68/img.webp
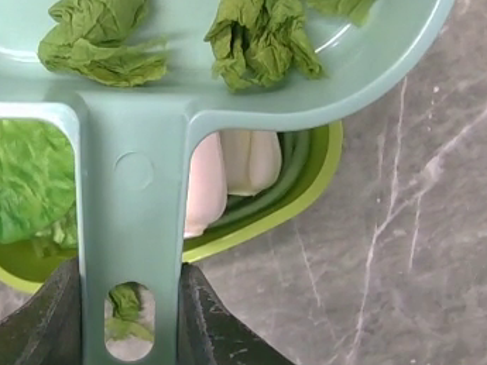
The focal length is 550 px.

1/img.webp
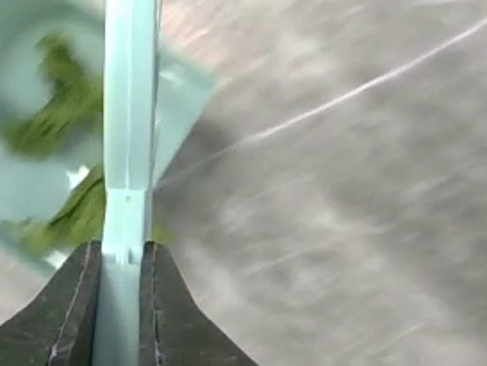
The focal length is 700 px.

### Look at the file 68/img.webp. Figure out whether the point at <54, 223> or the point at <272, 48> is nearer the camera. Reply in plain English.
The point at <272, 48> sits closer.

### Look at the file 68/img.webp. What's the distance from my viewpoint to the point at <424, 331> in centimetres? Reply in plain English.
Approximately 44.3 cm.

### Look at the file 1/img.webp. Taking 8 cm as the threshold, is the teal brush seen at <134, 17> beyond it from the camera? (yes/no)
Yes.

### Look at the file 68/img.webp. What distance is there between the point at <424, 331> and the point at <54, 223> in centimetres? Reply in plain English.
Best guess: 29.3 cm.

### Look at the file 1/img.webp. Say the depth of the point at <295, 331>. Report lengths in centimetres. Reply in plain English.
43.6 cm, roughly.

